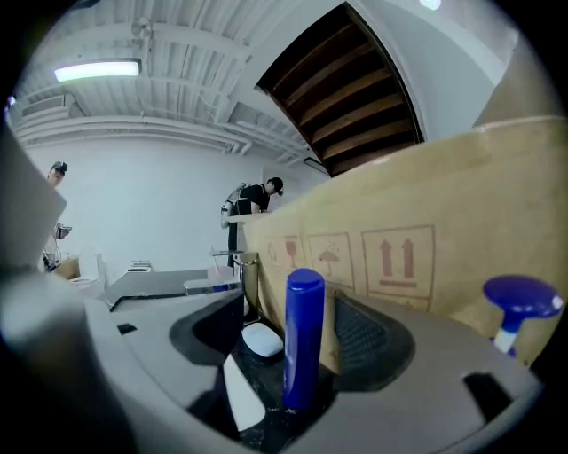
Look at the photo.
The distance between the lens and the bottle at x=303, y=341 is 3.4 inches.
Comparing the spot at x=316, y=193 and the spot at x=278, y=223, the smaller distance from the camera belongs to the spot at x=316, y=193.
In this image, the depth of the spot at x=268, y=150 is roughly 106.7 inches.
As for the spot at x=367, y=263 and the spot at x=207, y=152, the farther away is the spot at x=207, y=152.
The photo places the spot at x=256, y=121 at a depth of 75.4 inches.
